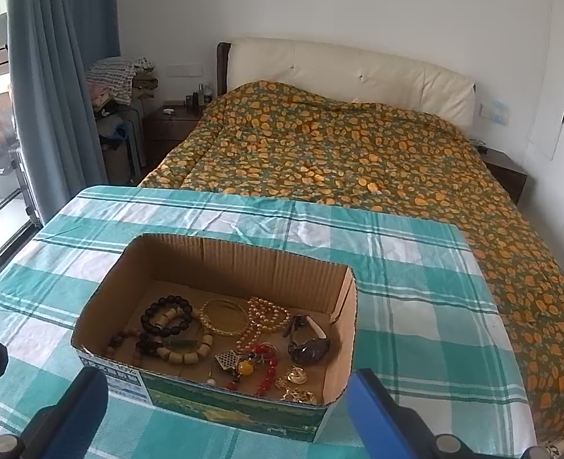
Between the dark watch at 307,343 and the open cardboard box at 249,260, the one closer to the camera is the dark watch.
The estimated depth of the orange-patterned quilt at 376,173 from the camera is 160.9cm.
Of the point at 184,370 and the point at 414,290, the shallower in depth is the point at 184,370.
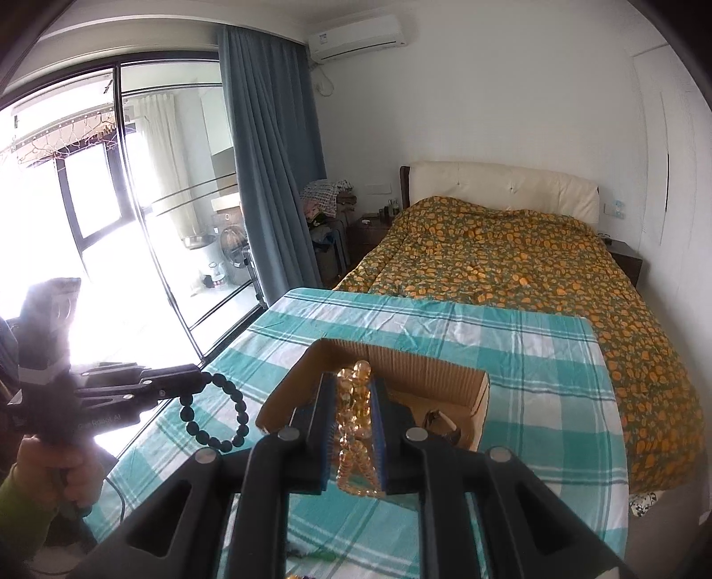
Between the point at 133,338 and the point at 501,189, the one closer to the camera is the point at 501,189.
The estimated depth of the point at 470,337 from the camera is 53.9cm.
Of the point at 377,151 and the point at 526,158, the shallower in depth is the point at 526,158.
